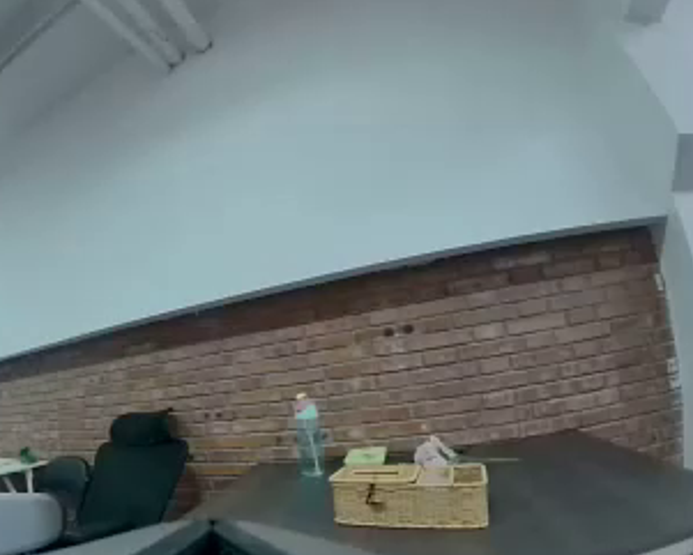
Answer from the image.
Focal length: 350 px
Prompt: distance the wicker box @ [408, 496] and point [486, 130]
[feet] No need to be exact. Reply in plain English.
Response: The distance separating the wicker box @ [408, 496] and point [486, 130] is roughly 4 ft.

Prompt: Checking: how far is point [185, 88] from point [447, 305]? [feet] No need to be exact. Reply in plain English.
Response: Measured in 3D, the distance from point [185, 88] to point [447, 305] is 5 ft.

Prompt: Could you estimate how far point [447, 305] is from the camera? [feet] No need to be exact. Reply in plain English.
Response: The camera sees point [447, 305] at a depth of 4 ft.

